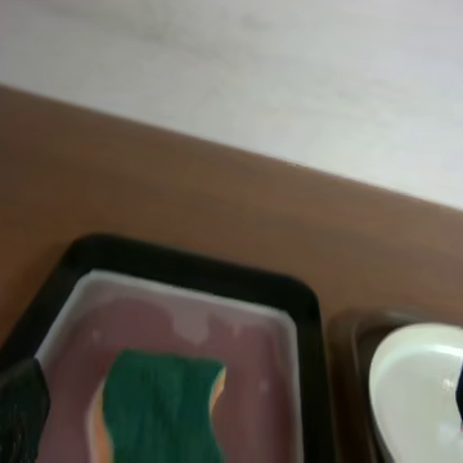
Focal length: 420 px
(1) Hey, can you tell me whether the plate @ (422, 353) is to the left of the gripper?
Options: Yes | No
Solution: No
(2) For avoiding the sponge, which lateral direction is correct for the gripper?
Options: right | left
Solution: right
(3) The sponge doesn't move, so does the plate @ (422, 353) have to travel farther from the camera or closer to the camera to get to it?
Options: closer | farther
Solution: closer
